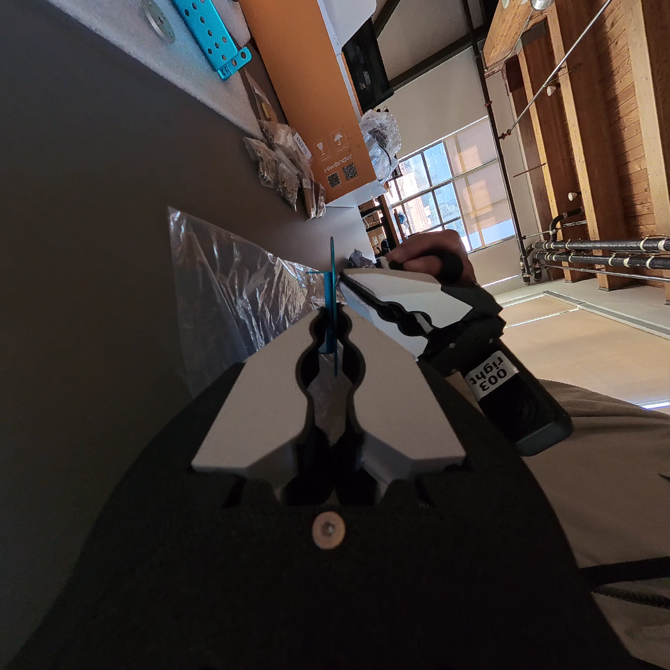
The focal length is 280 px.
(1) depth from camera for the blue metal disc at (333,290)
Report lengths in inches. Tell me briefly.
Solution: Depth: 5.3 inches.
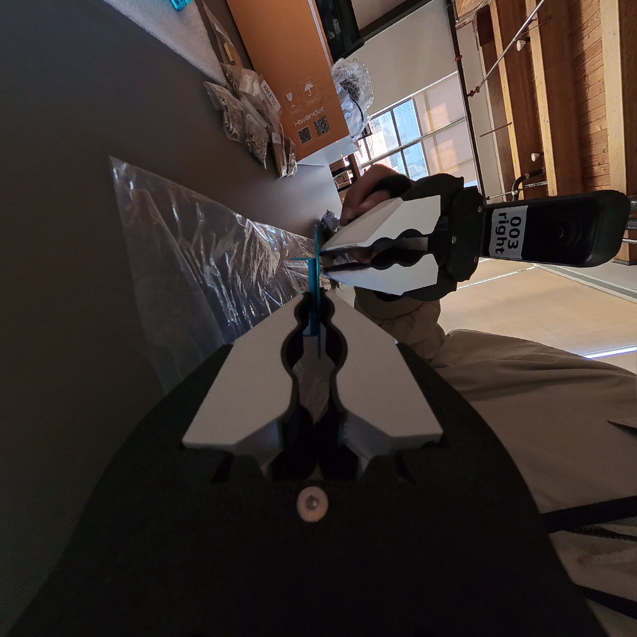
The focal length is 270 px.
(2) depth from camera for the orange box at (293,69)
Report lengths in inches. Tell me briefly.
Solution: Depth: 12.7 inches.
